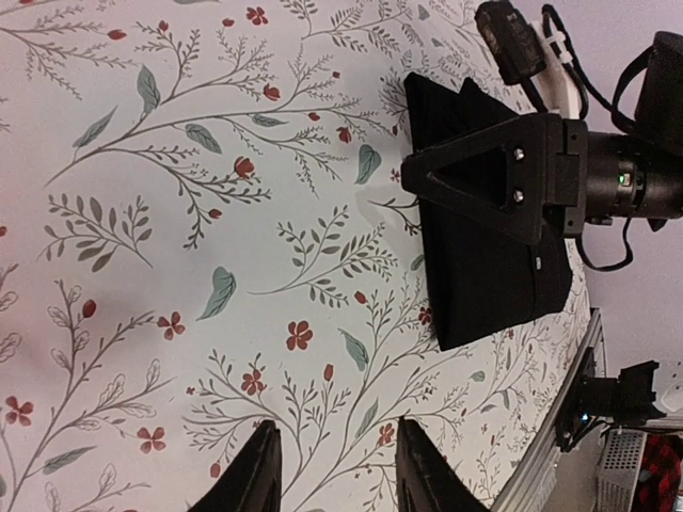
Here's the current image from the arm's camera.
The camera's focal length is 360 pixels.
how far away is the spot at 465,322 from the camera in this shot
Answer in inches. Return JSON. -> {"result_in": 10.9}
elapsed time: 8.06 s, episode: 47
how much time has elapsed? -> 8.06 s
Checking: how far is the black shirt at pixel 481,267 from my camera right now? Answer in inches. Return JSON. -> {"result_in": 11.7}
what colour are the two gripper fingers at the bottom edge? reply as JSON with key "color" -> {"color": "black"}
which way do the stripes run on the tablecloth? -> The tablecloth has no stripes; it's printed with flowers and leafy branches.
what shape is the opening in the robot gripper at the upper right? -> The opening is roughly triangular.
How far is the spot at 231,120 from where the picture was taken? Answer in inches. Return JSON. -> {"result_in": 7.1}
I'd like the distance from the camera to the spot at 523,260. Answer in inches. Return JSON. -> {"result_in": 13.8}
